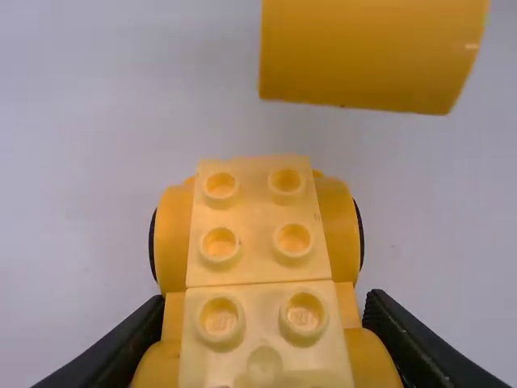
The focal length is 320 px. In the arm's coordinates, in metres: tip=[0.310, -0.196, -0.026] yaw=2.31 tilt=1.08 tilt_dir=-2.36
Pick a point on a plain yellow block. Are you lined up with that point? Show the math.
Plain yellow block: pixel (363, 52)
Going straight down, the gripper lands at: (267, 311)
Error right in the image ≈ 0.019 m
Error up in the image ≈ 0.018 m
Image right, in the arm's axes = (cos(yaw), sin(yaw)) = (cos(2.31), sin(2.31)) = (-0.674, 0.739)
Image up, in the arm's axes = (-sin(yaw), cos(yaw)) = (-0.739, -0.674)
Move = error right × image right + error up × image up = 0.019 × (-0.674, 0.739) + 0.018 × (-0.739, -0.674) = (-0.026, 0.002) m
Goal = tip + move = (0.310, -0.196) + (-0.026, 0.002) = (0.284, -0.194) m
Distance to move = √((-0.026)² + 0.002²) = 0.026 m
Lined up (within 0.02 m)? 0.026 ≥ 0.02, so no
